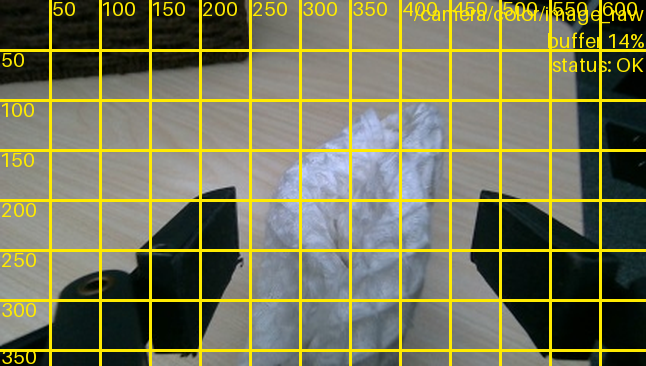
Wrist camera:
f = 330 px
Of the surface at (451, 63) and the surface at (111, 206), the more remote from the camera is the surface at (451, 63).
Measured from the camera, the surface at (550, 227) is 68 mm away.
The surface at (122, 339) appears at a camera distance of 46 mm.
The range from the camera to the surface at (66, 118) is 216 mm.
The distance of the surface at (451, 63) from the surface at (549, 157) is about 118 mm.
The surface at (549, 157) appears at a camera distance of 237 mm.
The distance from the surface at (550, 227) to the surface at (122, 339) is 80 mm.
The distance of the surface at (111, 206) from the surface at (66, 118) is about 84 mm.
